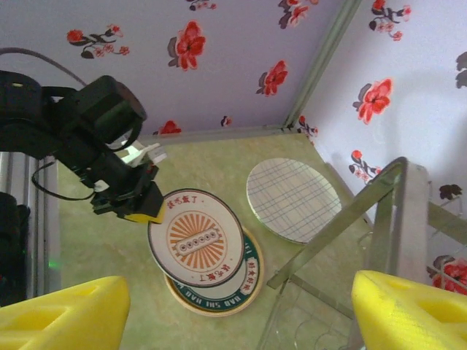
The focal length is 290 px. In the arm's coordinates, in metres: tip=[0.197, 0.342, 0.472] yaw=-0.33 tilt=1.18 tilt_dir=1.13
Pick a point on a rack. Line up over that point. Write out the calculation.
Rack: pixel (399, 191)
Going straight down, the gripper lands: below the image
Gap right in the image ≈ 0.153 m
Gap up in the image ≈ 0.112 m
Image right, in the arm's axes = (cos(yaw), sin(yaw)) = (cos(-0.33), sin(-0.33)) = (0.946, -0.324)
Image up, in the arm's axes = (-sin(yaw), cos(yaw)) = (0.324, 0.946)
Move = gap right × image right + gap up × image up = 0.153 × (0.946, -0.324) + 0.112 × (0.324, 0.946) = (0.181, 0.056) m
Goal = tip + move = (0.197, 0.342) + (0.181, 0.056) = (0.378, 0.398) m
Distance to move = √(0.181² + 0.056²) = 0.189 m
Lined up before moving (within 0.02 m)? 0.189 ≥ 0.02, so no
